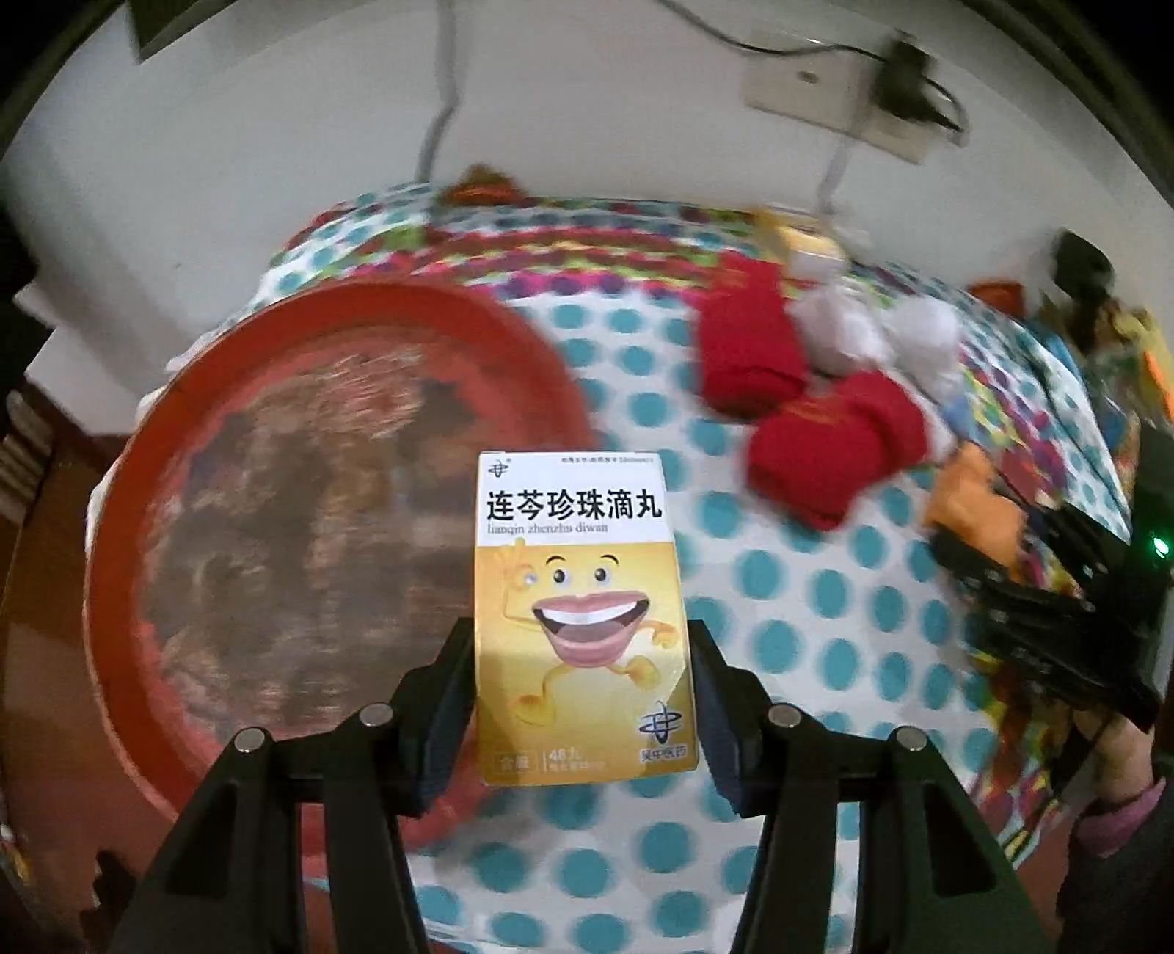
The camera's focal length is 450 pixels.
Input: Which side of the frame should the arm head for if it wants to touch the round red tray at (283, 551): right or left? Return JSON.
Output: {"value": "left"}
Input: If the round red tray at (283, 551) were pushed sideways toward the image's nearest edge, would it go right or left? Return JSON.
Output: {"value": "left"}
